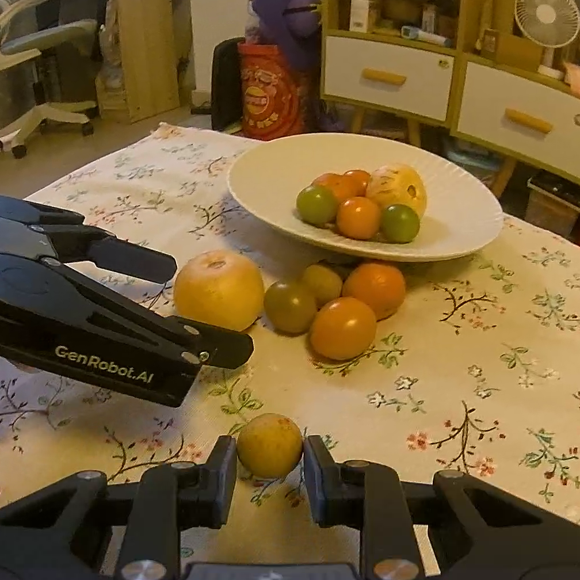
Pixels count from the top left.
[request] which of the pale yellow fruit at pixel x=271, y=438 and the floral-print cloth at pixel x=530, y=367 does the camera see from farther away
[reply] As for the pale yellow fruit at pixel x=271, y=438 and the floral-print cloth at pixel x=530, y=367, the farther away is the floral-print cloth.
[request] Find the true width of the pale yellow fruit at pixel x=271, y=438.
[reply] For the pale yellow fruit at pixel x=271, y=438, the width is 2.2 centimeters.
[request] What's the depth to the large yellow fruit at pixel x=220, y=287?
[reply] The distance from the camera to the large yellow fruit at pixel x=220, y=287 is 22.2 centimeters.
